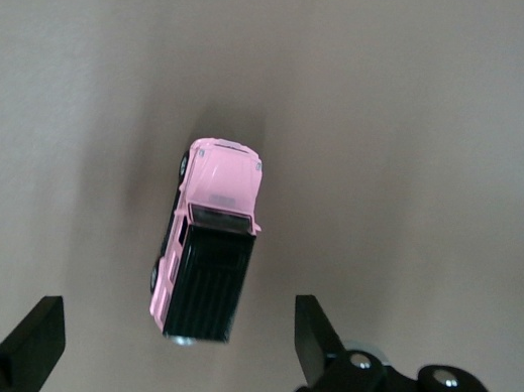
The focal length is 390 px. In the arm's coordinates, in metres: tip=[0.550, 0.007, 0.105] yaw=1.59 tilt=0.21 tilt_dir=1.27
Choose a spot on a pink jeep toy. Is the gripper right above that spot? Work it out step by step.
Pink jeep toy: pixel (200, 266)
Spot straight below the gripper: (158, 219)
Offset right in the picture ~ 0.020 m
Offset up in the picture ~ -0.014 m
Picture right, in the arm's axes = (cos(yaw), sin(yaw)) = (cos(1.59), sin(1.59)) = (-0.019, 1.000)
Picture up, in the arm's axes = (-sin(yaw), cos(yaw)) = (-1.000, -0.019)
Move = offset right * picture right + offset up * picture up = 0.020 * (-0.019, 1.000) + (-0.014) * (-1.000, -0.019) = (0.014, 0.020) m
Goal = tip + move = (0.550, 0.007) + (0.014, 0.020) = (0.564, 0.027) m
Distance to move = sqrt(0.014**2 + 0.020**2) = 0.024 m
Lined up (within 0.02 m)? 0.024 >= 0.02, so no
